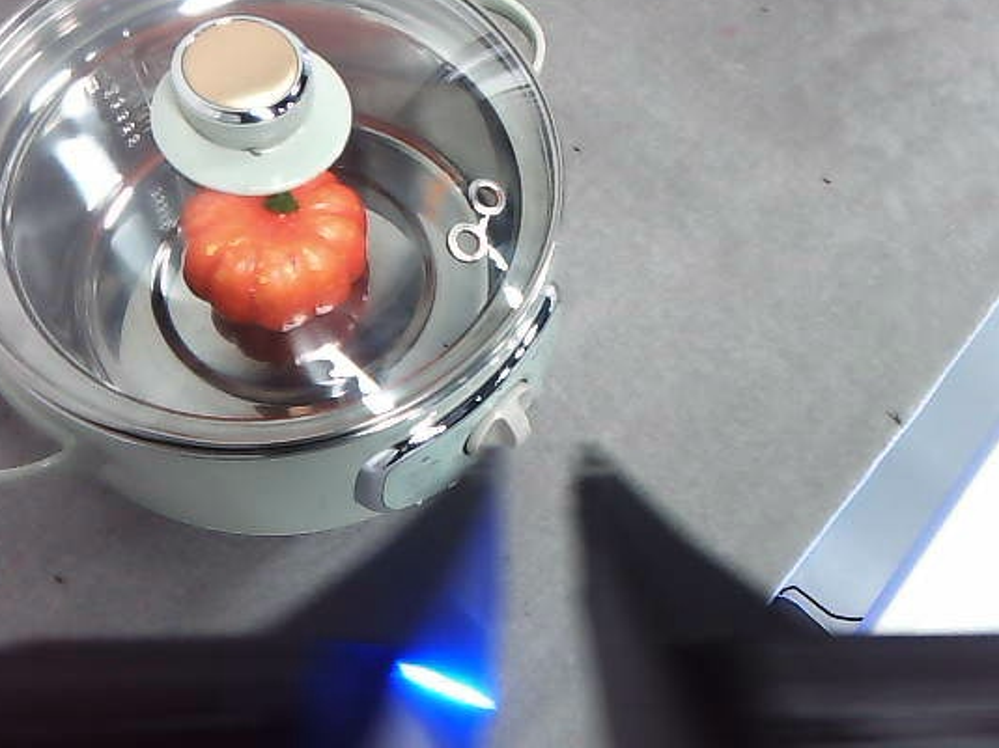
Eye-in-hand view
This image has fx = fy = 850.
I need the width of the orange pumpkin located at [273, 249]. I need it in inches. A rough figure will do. That'd be about 2 in.
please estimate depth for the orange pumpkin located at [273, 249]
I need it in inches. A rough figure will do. Close to 14 in.
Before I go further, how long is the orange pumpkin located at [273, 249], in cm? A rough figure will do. I make the orange pumpkin located at [273, 249] about 8 cm.
